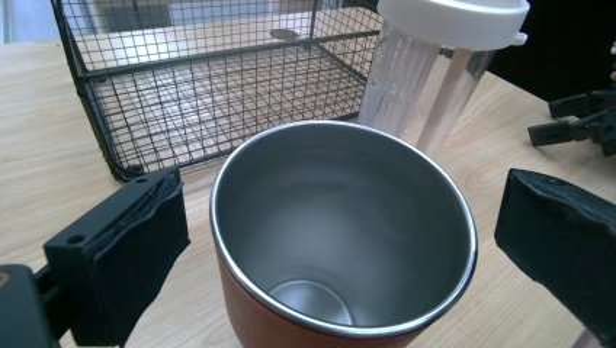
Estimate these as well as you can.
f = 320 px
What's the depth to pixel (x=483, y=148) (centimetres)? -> 37.0 cm.
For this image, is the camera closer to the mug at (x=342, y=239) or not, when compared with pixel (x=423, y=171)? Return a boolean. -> False
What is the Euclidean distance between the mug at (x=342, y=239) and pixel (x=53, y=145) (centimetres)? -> 28.9 cm.
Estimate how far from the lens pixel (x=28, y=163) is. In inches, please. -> 10.7 in.
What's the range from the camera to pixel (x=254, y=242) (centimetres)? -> 15.1 cm.
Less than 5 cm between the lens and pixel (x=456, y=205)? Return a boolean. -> False
